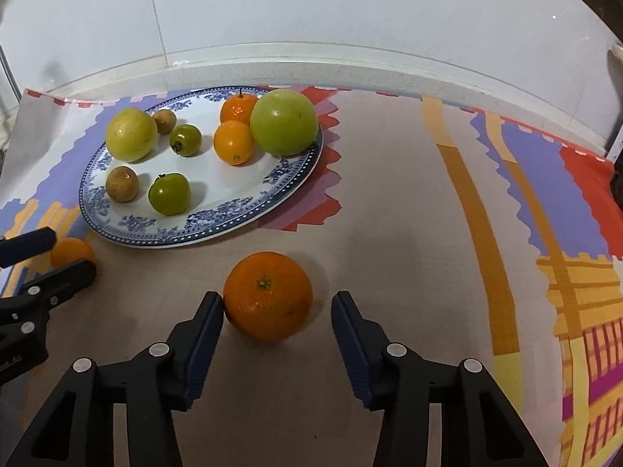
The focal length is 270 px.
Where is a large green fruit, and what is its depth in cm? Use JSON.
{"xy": [284, 118], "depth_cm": 17.2}
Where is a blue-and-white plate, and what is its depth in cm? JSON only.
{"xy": [230, 196], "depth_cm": 18.3}
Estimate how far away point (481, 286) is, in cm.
13.3
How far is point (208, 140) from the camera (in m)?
0.23
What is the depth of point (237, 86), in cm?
28.3
